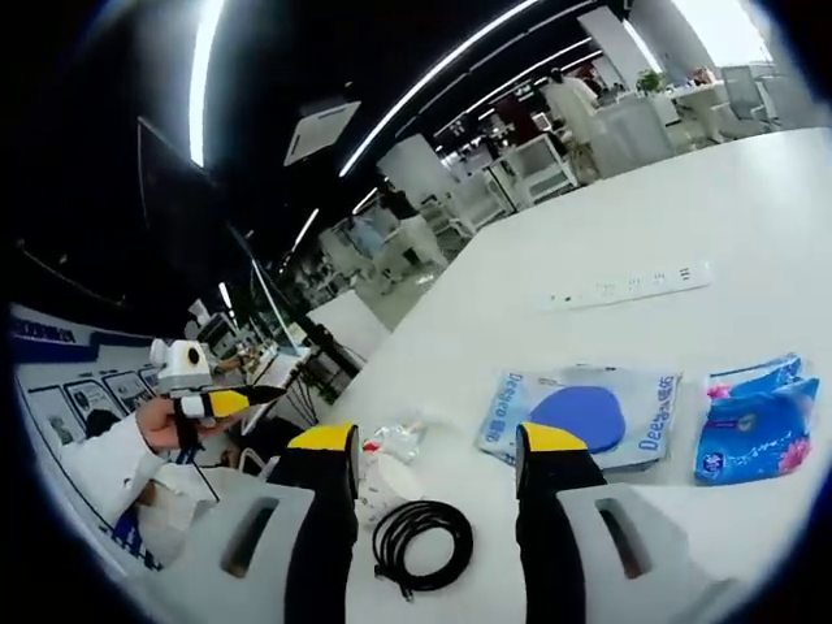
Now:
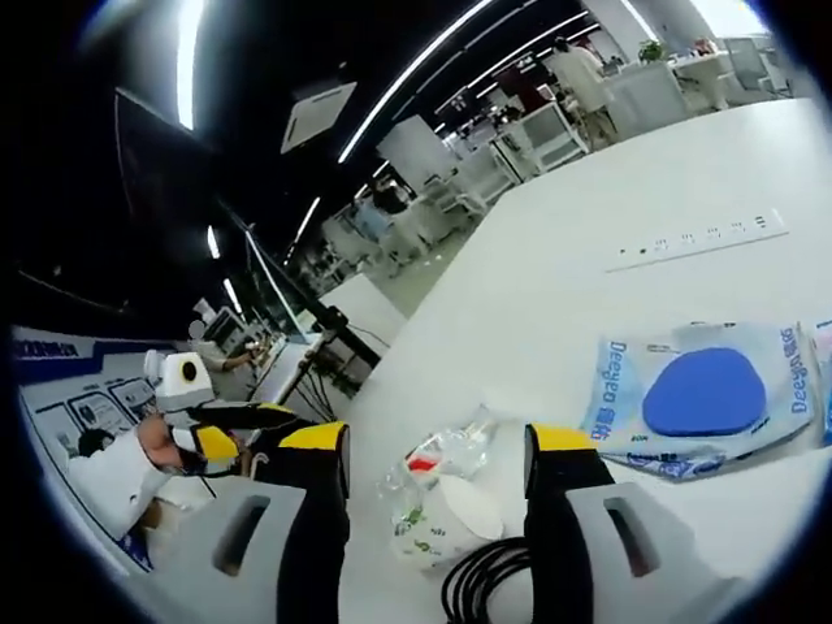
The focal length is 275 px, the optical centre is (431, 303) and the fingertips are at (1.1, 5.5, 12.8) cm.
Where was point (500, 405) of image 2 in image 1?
[429, 412]
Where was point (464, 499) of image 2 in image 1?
[397, 474]
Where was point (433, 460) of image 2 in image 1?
[378, 444]
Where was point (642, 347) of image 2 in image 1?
[535, 379]
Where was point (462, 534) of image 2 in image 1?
[389, 494]
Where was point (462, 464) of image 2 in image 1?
[398, 450]
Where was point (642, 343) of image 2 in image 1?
[535, 376]
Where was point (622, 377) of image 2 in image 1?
[513, 399]
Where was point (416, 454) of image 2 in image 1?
[369, 440]
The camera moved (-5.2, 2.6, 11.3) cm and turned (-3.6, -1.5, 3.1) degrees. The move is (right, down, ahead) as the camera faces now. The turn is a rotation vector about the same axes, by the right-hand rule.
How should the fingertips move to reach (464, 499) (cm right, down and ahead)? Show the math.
In image 1: (397, 474)
Lens distortion: too large to triangulate
Depth by eye ~ 17.4 cm
Right of the camera ~ 2.6 cm
Down from the camera ~ 15.4 cm
Offset = (right, down, depth) - fingertips = (2.6, 15.4, 17.4) - (1.1, 5.5, 12.8) = (1.5, 9.9, 4.6) cm
Between the fingers? no
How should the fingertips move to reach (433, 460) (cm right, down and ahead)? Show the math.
In image 1: (378, 444)
Lens distortion: too large to triangulate
Depth by eye ~ 21.8 cm
Right of the camera ~ 0.2 cm
Down from the camera ~ 14.2 cm
Offset = (right, down, depth) - fingertips = (0.2, 14.2, 21.8) - (1.1, 5.5, 12.8) = (-0.9, 8.7, 9.0) cm
Between the fingers? no
